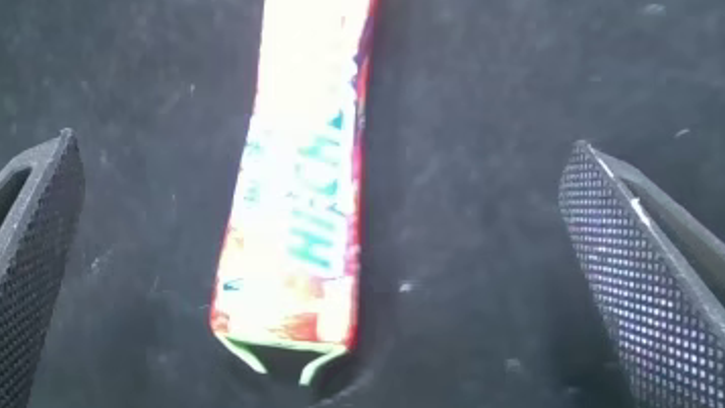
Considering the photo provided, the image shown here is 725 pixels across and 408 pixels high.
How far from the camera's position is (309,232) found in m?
0.135

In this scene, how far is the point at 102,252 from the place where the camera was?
154 millimetres

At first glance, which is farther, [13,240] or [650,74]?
[650,74]

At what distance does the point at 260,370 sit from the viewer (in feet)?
0.486

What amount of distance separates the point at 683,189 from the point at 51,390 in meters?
0.153

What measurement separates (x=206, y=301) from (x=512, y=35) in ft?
0.326

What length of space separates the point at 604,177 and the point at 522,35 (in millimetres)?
63

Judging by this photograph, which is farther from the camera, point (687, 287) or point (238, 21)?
point (238, 21)

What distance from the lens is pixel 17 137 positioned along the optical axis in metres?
0.160

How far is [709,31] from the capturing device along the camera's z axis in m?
0.169

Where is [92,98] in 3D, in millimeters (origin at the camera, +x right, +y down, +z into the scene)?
(-70, -27, 163)

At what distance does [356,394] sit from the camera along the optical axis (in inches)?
5.87

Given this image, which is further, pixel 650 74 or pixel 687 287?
pixel 650 74

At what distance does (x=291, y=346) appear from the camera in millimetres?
133

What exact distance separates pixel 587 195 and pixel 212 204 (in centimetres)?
8.4

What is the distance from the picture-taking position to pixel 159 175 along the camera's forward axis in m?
0.159

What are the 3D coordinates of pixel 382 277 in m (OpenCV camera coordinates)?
(0.004, 0.017, 0.155)

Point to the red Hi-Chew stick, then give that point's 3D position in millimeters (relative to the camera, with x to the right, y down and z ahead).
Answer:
(313, 96), at (-11, -23, 141)
